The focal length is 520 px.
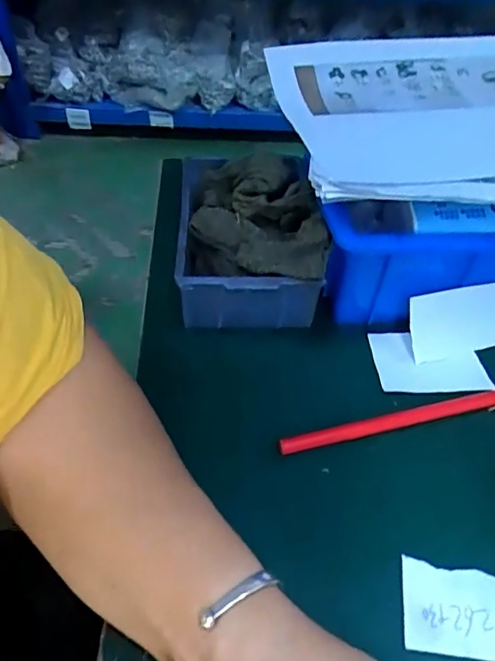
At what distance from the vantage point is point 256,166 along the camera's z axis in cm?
38.1

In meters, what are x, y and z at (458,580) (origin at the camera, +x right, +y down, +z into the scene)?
(0.105, 0.123, 0.264)

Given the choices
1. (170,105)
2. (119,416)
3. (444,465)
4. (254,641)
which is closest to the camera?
(254,641)

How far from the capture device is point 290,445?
0.303m

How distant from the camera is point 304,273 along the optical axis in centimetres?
31.2

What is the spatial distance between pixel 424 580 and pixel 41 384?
0.207 m

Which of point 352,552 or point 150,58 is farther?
point 150,58

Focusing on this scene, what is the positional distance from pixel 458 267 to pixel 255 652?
0.247 m

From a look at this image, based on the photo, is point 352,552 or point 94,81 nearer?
point 352,552

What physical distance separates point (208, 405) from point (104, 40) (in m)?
2.252

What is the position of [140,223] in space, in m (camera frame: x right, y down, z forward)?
(-0.347, -0.350, 1.668)

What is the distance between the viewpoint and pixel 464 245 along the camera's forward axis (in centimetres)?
31.5

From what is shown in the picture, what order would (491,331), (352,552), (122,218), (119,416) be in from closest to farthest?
(119,416) < (352,552) < (491,331) < (122,218)

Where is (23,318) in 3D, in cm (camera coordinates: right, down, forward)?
(-8.9, -0.5, 20.5)

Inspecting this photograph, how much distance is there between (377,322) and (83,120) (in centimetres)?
213.9

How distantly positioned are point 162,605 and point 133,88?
2.246 meters

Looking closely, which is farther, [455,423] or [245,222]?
[245,222]

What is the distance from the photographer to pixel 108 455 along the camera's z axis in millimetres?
234

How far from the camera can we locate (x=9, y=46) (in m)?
2.267

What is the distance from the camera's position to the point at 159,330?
364 millimetres

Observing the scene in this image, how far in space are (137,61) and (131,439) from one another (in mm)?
2229

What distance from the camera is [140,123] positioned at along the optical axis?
208.0 centimetres

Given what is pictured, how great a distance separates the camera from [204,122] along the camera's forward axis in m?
1.928
